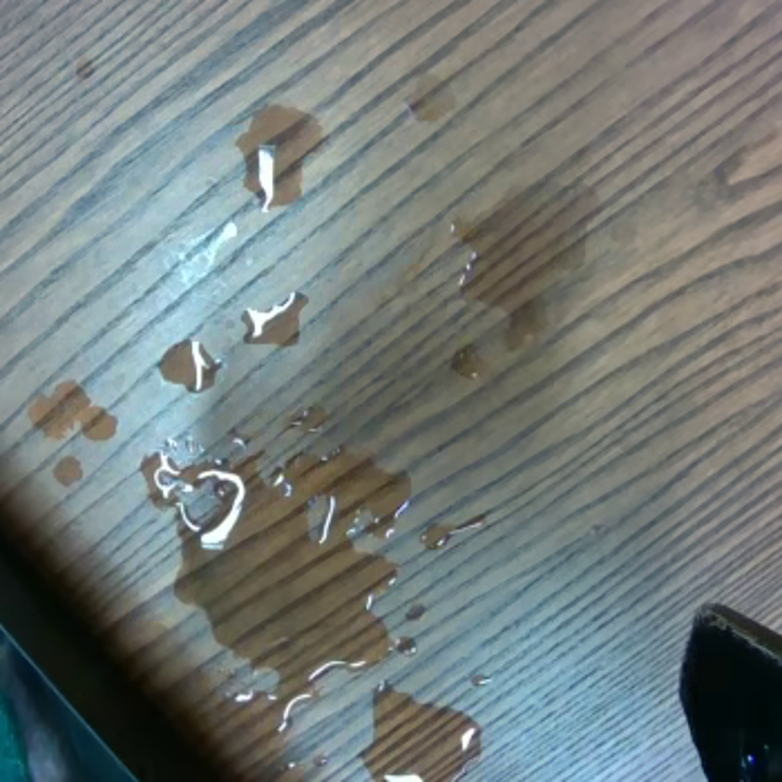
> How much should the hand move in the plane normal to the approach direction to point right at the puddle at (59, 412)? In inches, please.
In the tool frame, pointing the fingers straight at the puddle at (59, 412) calls for a shift of 3.4 inches left and 1.3 inches down.
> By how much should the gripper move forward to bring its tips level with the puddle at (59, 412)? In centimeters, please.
13.0 centimeters from the fingertips.
